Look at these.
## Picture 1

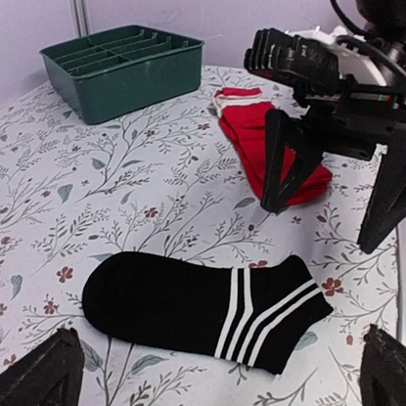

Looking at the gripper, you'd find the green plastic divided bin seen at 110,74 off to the left in this shot.
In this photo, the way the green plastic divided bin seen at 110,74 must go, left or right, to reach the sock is right.
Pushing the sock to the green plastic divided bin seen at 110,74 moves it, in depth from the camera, farther
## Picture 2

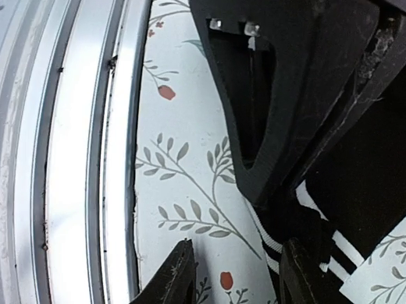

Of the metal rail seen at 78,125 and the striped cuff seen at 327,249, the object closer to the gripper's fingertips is the striped cuff.
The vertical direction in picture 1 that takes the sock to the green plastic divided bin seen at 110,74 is up.
